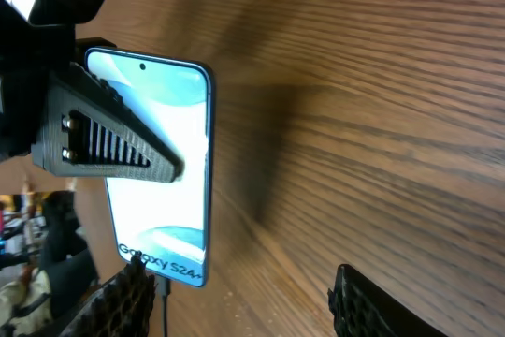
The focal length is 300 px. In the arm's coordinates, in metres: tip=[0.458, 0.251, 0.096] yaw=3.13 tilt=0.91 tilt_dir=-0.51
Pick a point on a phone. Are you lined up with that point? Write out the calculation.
Phone: at (164, 85)
Spot straight below the gripper: (391, 227)
Offset right in the image: about -0.074 m
Offset up in the image: about 0.073 m
Image right, in the arm's axes = (cos(yaw), sin(yaw)) = (cos(3.13), sin(3.13)) = (-1.000, 0.012)
Image up, in the arm's axes = (-sin(yaw), cos(yaw)) = (-0.012, -1.000)
Move = offset right * image right + offset up * image up = -0.074 * (-1.000, 0.012) + 0.073 * (-0.012, -1.000) = (0.073, -0.074) m
New position = tip + move = (0.458, 0.251) + (0.073, -0.074) = (0.531, 0.177) m
Distance to move = sqrt(0.073^2 + (-0.074)^2) = 0.104 m
Lined up (within 0.02 m)? 0.104 >= 0.02, so no
